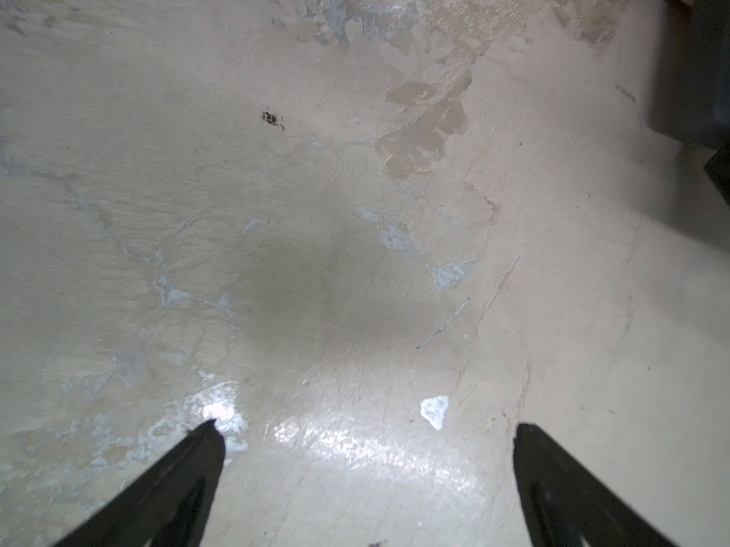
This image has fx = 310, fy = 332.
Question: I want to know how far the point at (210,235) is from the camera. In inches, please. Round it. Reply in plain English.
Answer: It's roughly 6 inches from the lens.

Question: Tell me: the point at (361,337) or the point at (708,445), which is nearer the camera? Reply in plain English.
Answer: The point at (361,337) is closest.

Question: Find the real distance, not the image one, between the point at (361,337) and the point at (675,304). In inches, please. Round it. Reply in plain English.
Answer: I get 8 inches.

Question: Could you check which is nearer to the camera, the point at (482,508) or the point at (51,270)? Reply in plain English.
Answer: The point at (51,270) sits closer.

